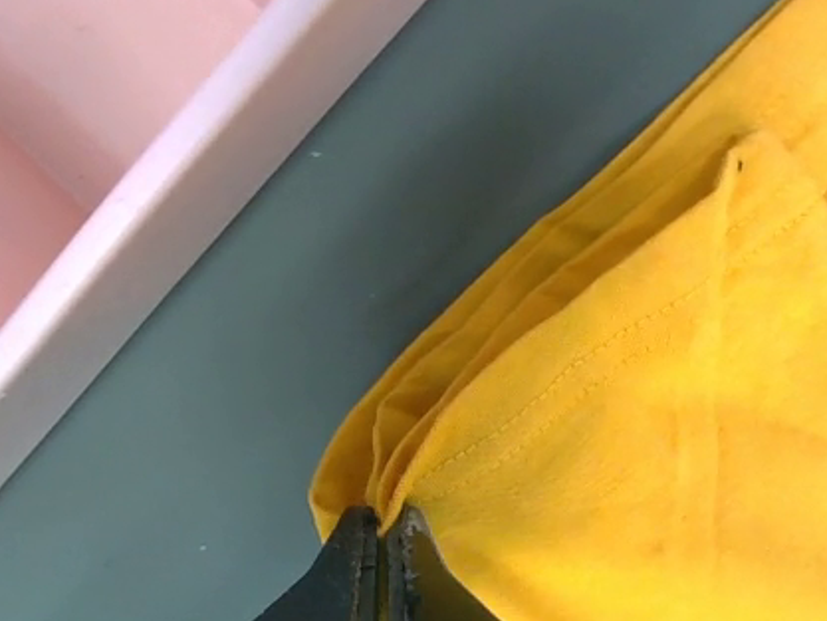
Q1. Suppose a toy car drives from the pink tray @ (72, 110) straight to the photo's left side. Does it have to cross the middle of the photo? Format: JSON
A1. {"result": "no"}

Q2. Would the left arm have the shorter reach to the cloth @ (697, 437), if arms stood at the photo's left and right edges? Format: JSON
A2. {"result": "no"}

